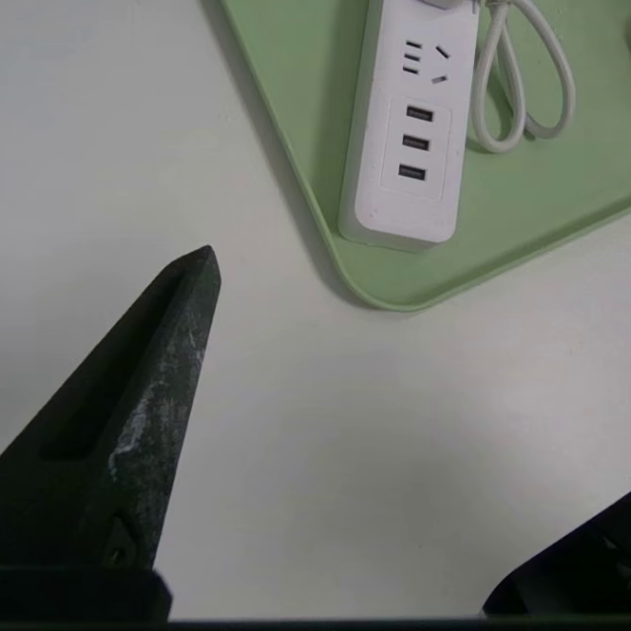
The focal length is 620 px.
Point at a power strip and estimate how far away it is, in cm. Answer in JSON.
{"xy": [416, 57], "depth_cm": 27.9}
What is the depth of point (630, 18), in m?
0.361
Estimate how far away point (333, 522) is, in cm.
28.2
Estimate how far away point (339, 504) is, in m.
0.284
